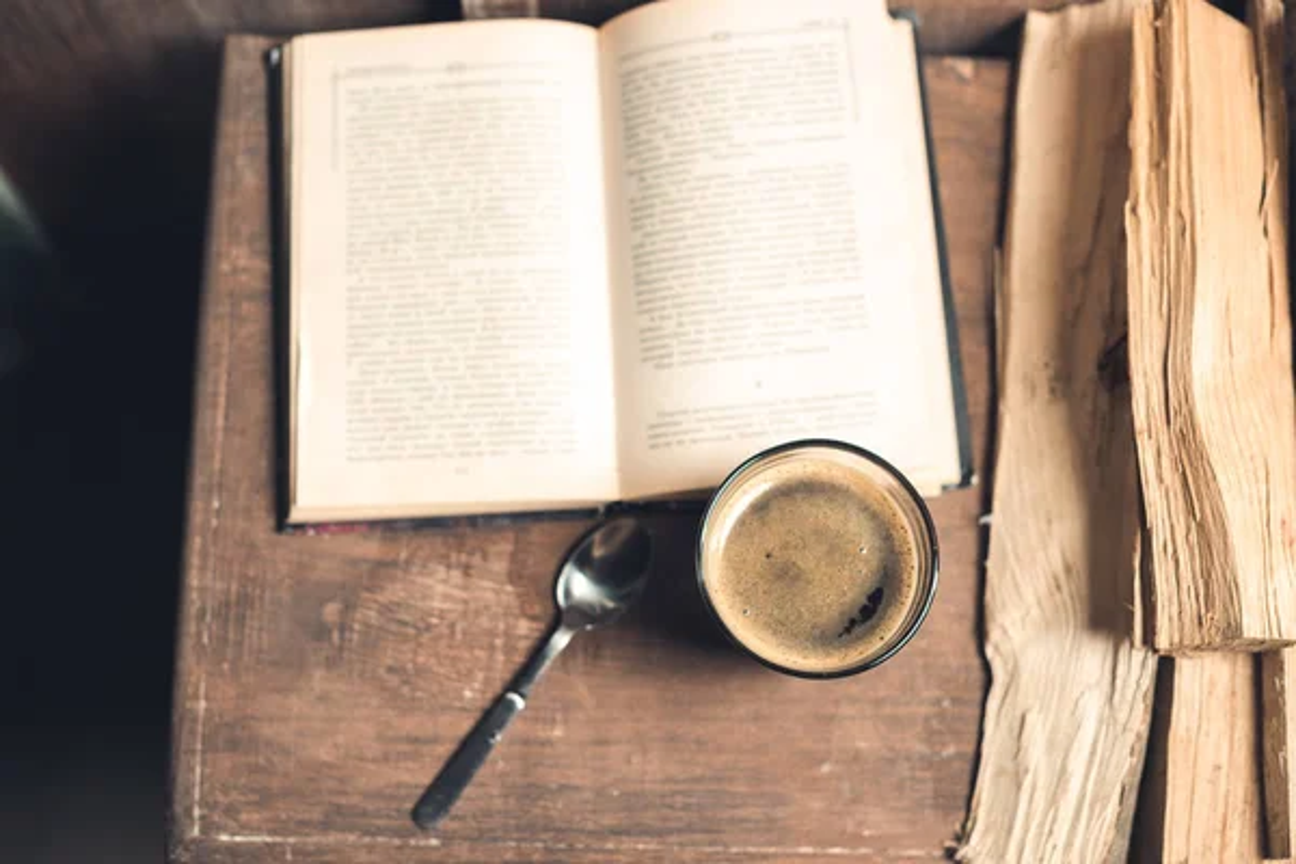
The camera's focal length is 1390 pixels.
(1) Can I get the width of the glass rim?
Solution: About 83 mm
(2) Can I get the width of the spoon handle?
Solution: About 10 mm
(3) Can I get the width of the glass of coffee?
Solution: About 82 mm
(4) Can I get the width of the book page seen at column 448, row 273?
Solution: About 119 mm
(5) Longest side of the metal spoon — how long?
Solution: About 139 mm
